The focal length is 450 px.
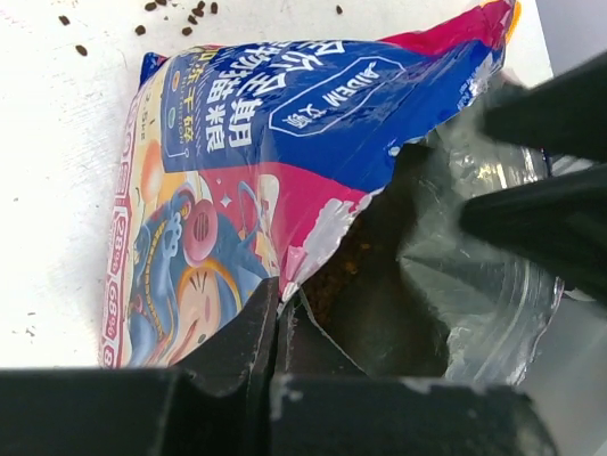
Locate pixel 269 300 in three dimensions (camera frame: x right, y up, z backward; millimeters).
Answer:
(-9, -20, -121)

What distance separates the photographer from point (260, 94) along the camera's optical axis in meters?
0.178

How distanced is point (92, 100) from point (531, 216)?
37.1 cm

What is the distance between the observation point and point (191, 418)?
0.042 m

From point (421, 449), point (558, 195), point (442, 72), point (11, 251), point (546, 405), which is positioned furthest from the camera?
point (546, 405)

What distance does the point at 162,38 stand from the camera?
16.22 inches

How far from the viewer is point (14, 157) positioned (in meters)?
0.364

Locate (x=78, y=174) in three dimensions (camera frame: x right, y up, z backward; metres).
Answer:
(-0.196, 0.046, -0.386)

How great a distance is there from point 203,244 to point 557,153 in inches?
6.45

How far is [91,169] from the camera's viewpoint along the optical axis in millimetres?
391

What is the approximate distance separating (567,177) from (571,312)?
68.8 cm

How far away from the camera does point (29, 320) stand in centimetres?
37.4

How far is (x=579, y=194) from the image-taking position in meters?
0.131

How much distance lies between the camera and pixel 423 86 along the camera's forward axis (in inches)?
6.00

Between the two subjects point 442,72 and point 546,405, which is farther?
point 546,405

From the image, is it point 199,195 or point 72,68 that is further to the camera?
point 72,68

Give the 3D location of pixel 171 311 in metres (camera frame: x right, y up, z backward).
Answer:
(-0.067, -0.042, -0.225)

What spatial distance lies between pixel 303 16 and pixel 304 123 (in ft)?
1.217

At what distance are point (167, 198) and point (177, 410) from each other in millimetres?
211

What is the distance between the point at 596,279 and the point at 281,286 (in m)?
0.104

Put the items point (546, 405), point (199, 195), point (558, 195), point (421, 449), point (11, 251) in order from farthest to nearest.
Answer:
point (546, 405)
point (11, 251)
point (199, 195)
point (558, 195)
point (421, 449)

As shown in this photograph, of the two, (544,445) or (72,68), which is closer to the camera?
(544,445)

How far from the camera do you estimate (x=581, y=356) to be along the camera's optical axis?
0.730 meters
